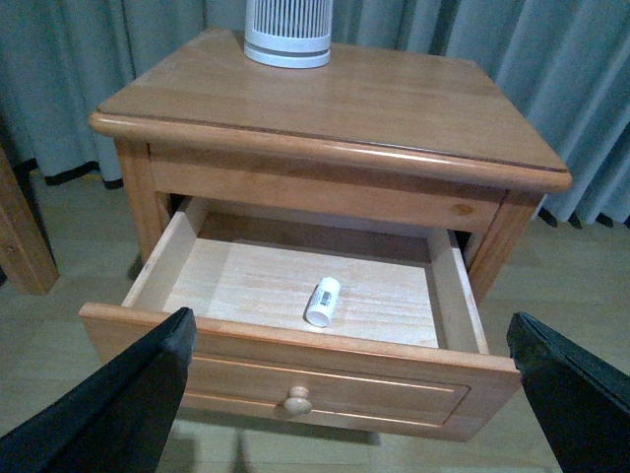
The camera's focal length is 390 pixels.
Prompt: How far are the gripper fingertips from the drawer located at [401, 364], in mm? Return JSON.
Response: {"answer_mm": 239}

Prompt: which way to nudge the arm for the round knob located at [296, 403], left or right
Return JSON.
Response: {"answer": "left"}

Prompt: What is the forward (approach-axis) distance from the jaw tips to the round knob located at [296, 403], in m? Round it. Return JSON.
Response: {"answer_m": 0.15}

